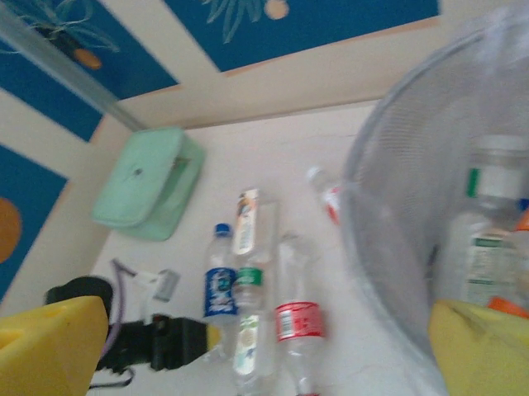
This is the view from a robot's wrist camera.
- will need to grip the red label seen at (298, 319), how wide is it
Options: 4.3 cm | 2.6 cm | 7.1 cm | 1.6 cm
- 4.3 cm
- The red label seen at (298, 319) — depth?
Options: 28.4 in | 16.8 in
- 16.8 in
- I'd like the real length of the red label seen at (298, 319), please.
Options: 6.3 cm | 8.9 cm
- 6.3 cm
